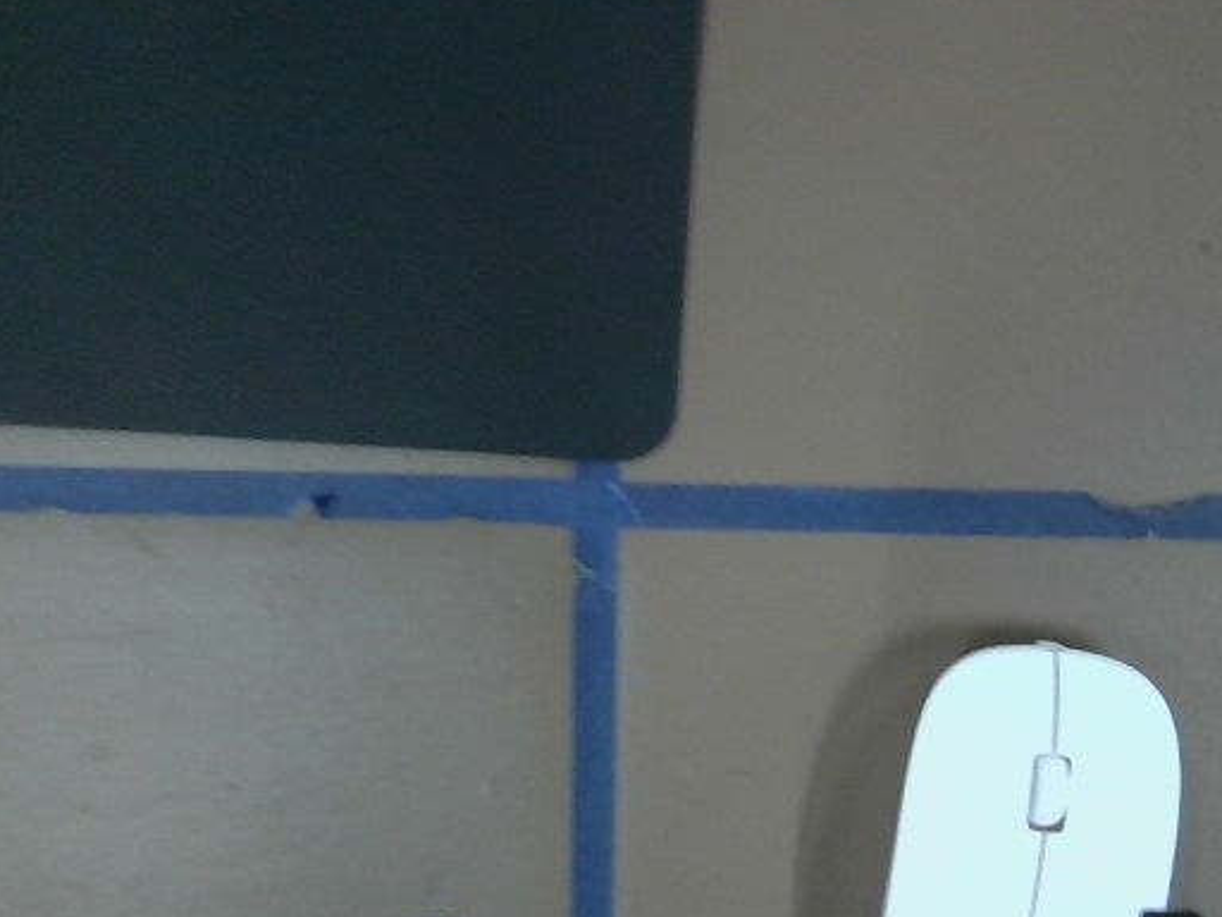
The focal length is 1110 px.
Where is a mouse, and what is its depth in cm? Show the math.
Location: (1027, 877)
Edge pixels: (892, 860), (1162, 907)
Span in pixels = √((1162 - 892)² + (907 - 860)²) = 274 px
Real span ≈ 5.7 cm
Depth = focal length · real span / span in pixels = 1110 · 5.7 / 274 = 23.1 cm
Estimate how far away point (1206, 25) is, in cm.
21.1
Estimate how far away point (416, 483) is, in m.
0.232
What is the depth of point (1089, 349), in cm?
22.5
